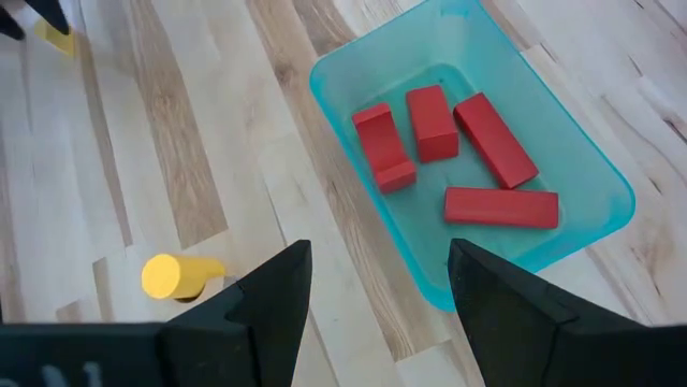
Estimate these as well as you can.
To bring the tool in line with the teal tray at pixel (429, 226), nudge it right.
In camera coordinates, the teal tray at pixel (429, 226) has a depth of 26 centimeters.
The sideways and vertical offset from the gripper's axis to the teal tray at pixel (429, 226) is 5 centimeters to the right and 6 centimeters down.
